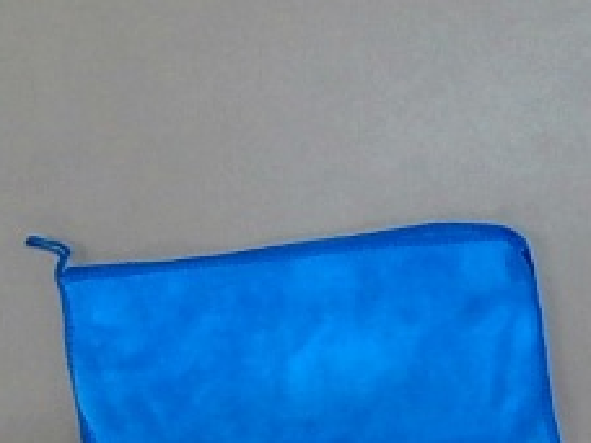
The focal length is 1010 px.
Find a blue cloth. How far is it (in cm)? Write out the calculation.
Pixel: (374, 356)
Opposite edges: (71, 370), (545, 351)
Size in pixels = √((545 - 71)² + (370 - 351)²) = 474 px
Actual size ≈ 29.5 cm
Depth = focal length · actual size / size in pixels = 1010 · 29.5 / 474 = 62.9 cm
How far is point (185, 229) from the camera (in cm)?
61.6
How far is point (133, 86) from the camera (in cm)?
60.3
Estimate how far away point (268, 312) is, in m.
0.620
